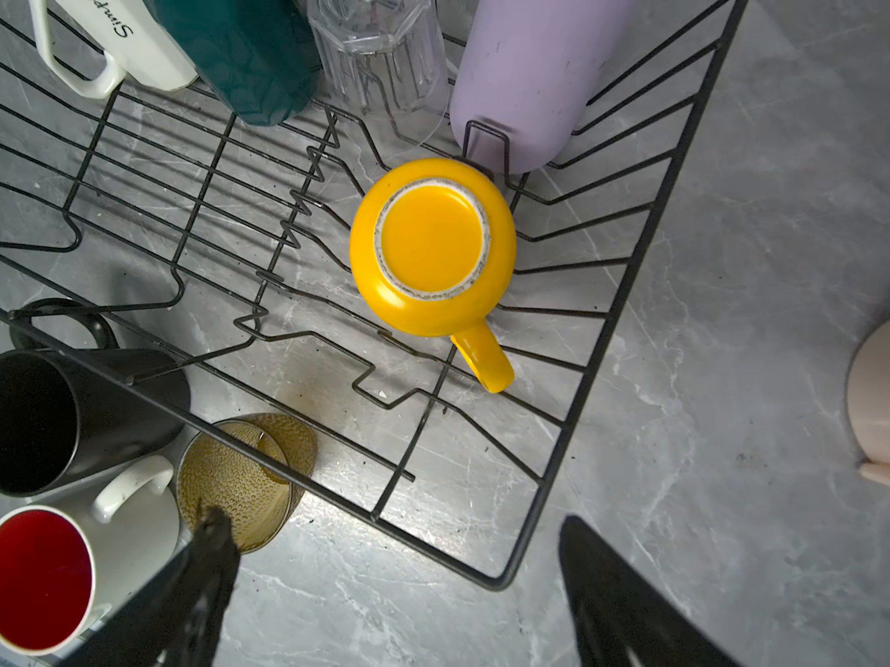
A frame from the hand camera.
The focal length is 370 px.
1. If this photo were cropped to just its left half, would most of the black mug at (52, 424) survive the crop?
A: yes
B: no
A
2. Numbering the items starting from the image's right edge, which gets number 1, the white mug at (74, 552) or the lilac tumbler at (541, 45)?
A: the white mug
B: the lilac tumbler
B
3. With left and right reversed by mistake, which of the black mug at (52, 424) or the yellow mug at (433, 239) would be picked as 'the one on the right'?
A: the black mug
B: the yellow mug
A
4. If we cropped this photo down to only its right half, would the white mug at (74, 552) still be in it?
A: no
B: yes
A
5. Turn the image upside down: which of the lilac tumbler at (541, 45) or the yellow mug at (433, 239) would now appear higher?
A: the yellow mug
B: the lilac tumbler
A
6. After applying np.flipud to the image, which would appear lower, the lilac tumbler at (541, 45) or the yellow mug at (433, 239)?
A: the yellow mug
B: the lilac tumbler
B
